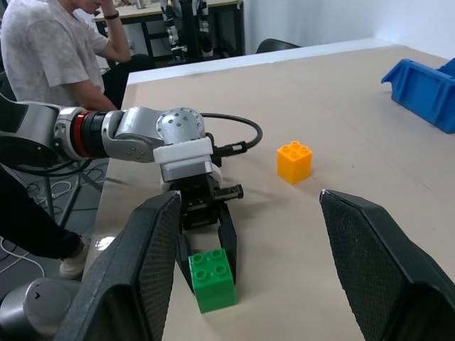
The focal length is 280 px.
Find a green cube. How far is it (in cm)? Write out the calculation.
Pixel: (214, 288)
Edges: (205, 252), (219, 308)
Size in the image = √((219 − 205)² + (308 − 252)²) = 58 px
Actual size ≈ 4.7 cm
Distance = focal length × actual size ÷ size in the image = 280 × 4.7 ÷ 58 = 22.7 cm
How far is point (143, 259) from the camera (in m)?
0.06
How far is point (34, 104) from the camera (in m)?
0.32
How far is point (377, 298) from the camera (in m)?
0.07
